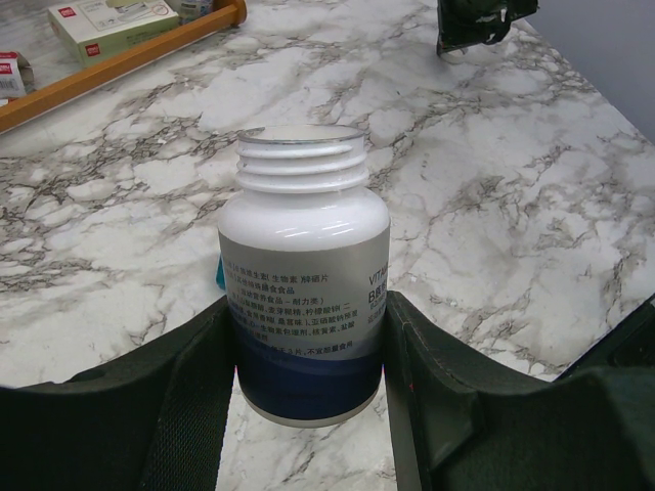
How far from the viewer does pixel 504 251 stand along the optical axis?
0.439 meters

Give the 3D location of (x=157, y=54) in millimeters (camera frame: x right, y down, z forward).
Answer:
(-191, -215, 435)

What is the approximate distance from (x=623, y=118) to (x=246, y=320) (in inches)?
28.54

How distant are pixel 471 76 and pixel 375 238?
0.558 meters

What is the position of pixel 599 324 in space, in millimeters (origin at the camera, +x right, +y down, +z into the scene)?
(286, 79, 423)

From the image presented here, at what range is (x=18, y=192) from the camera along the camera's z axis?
1.144ft

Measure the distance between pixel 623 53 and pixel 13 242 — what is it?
832mm

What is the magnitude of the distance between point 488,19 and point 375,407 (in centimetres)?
44.8

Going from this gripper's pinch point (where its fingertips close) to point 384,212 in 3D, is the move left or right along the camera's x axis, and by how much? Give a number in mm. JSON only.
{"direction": "right", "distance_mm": 23}

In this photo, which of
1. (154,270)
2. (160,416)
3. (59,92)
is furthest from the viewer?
(59,92)

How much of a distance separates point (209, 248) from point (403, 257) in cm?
18.9

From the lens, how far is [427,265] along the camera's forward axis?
40.8 centimetres

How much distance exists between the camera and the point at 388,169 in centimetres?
45.6

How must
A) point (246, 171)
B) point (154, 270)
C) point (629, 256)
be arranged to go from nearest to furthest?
point (246, 171) < point (154, 270) < point (629, 256)

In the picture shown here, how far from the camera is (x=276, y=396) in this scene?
11.7 centimetres

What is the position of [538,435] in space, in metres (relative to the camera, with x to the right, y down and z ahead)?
(0.024, 0.021, 0.046)

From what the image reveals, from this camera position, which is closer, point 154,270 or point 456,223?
point 154,270

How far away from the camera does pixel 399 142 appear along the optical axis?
18.86 inches

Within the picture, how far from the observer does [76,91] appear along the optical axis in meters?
0.388

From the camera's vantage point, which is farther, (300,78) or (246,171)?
(300,78)

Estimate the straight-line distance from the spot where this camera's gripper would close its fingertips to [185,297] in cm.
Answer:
22.4

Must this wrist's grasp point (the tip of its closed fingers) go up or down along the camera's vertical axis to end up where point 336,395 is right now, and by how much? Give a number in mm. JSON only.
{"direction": "down", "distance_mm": 24}

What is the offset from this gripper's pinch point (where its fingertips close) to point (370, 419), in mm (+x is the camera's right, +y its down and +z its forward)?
(40, 120, 179)

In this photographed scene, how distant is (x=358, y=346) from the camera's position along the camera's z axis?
4.58 inches

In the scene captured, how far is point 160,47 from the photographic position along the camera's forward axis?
1.414 feet

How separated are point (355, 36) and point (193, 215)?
1.177 feet

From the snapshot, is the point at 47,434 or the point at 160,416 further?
the point at 160,416
